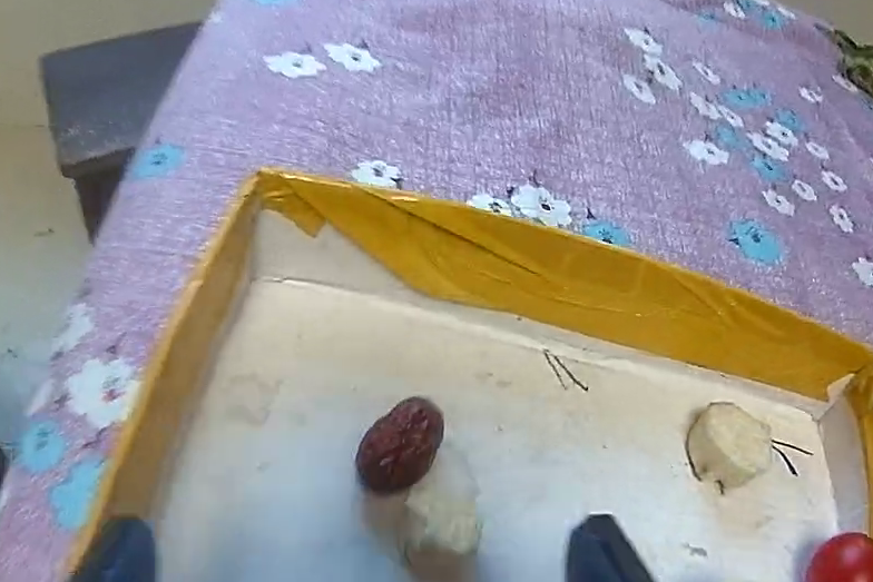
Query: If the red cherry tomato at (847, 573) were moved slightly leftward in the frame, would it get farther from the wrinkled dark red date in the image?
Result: no
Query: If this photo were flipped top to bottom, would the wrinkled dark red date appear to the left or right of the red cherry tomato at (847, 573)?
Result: left
